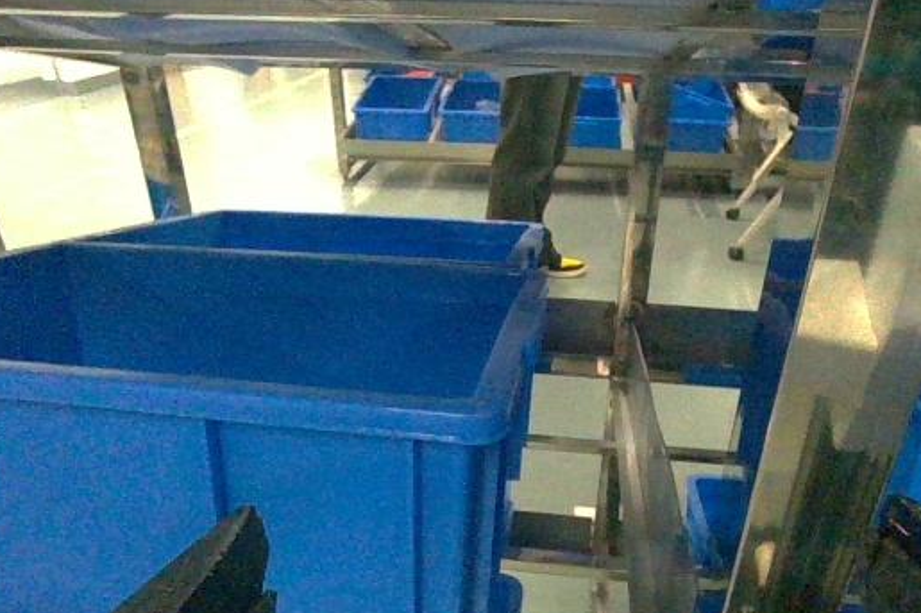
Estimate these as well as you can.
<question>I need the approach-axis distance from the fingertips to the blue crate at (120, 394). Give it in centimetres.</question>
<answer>Roughly 20.0 centimetres.</answer>
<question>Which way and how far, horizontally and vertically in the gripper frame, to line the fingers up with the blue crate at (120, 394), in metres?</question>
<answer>It's 0.182 metres left and 0.104 metres down in the gripper's frame.</answer>
